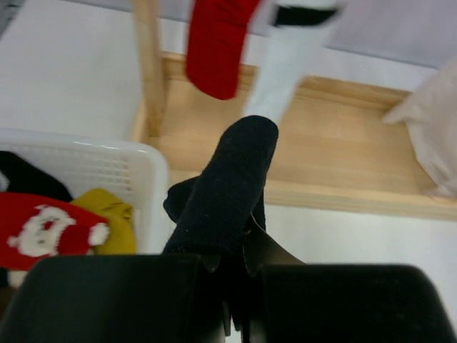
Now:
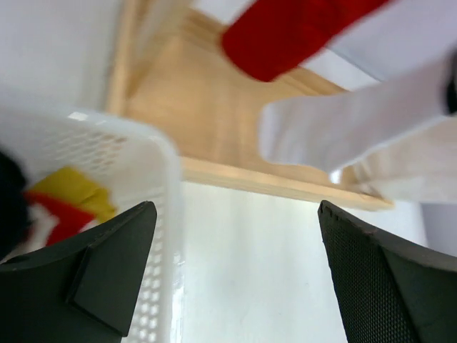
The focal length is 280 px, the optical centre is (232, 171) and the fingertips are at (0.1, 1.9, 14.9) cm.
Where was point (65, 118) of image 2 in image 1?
[73, 143]
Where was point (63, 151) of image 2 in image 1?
[91, 175]
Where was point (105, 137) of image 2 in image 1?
[111, 157]
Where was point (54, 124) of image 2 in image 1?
[69, 150]
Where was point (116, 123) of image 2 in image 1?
[113, 144]
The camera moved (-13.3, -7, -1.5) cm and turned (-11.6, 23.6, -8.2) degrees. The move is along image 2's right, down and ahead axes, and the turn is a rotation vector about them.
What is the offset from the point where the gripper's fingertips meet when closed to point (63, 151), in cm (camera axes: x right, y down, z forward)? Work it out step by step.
In image 1: (91, 175)
Lens distortion: small
Corrected for the turn = (91, 175) rotated by (11.6, -23.6, 8.2) degrees = (-108, 66)
Parallax in x = -108 − 63 = -171 px
Pixels from centre = -108 − 232 = -340 px
Depth = (focal length × move right − pixels from centre × move ahead) ÷ parallax = (280 × (-13.3) − (-340) × (-1.5)) ÷ (-171) = (-3724 − 510) ÷ (-171) = -4234 ÷ (-171) = 24.8 cm
Right of the camera = (x − centre x) × depth ÷ focal length = (63 − 232) × 24.8 ÷ 280 = -15.0 cm
Down from the camera = (y − centre y) × depth ÷ focal length = (151 − 171) × 24.8 ÷ 280 = -1.8 cm
Offset = (right, down, depth) − fingertips = (-15.0, -1.8, 24.8) − (0.1, 1.9, 14.9) = (-15.1, -3.7, 9.9) cm
Between the fingers? no
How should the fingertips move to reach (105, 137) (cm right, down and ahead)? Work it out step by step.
In image 1: (111, 157)
Lens distortion: small
Corrected for the turn = (111, 157) rotated by (11.6, -23.6, 8.2) degrees = (-69, 47)
Parallax in x = -69 − 105 = -174 px
Pixels from centre = -69 − 232 = -301 px
Depth = (focal length × move right − pixels from centre × move ahead) ÷ parallax = (280 × (-13.3) − (-301) × (-1.5)) ÷ (-174) = (-3724 − 451.5) ÷ (-174) = -4175.5 ÷ (-174) = 24.0 cm
Right of the camera = (x − centre x) × depth ÷ focal length = (105 − 232) × 24.0 ÷ 280 = -10.9 cm
Down from the camera = (y − centre y) × depth ÷ focal length = (137 − 171) × 24.0 ÷ 280 = -2.9 cm
Offset = (right, down, depth) − fingertips = (-10.9, -2.9, 24.0) − (0.1, 1.9, 14.9) = (-11.0, -4.8, 9.1) cm
Between the fingers? no
